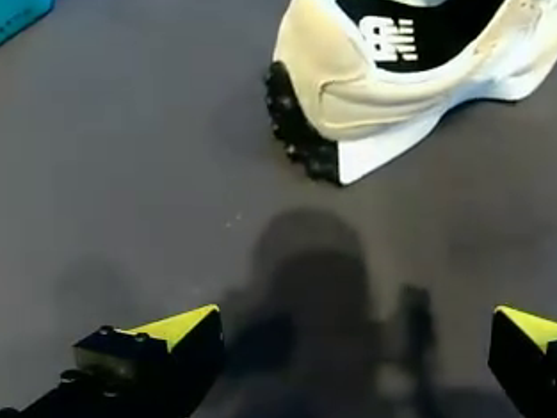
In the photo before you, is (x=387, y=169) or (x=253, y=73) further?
(x=253, y=73)

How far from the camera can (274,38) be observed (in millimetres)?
271

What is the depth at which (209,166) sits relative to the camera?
0.253 metres

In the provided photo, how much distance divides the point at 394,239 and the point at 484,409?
0.443ft

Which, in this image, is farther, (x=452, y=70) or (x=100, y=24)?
(x=100, y=24)

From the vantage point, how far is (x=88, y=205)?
259mm

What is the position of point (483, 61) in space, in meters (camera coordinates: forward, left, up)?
(0.160, -0.102, 0.075)

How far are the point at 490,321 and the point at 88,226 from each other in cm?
28.6

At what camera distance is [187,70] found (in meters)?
0.273

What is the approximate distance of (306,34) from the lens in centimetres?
14.7

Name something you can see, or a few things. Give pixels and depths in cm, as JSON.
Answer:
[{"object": "dark insole", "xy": [415, 27], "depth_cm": 20.3}]

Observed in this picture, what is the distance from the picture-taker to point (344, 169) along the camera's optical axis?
224 mm

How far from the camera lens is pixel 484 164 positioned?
23.1cm

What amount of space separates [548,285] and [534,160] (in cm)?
9.3

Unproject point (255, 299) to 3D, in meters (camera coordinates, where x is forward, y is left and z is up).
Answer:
(0.232, 0.016, -0.057)

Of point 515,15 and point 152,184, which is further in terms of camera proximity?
point 152,184

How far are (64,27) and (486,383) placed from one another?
470mm

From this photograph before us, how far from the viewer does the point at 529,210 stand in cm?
22.0
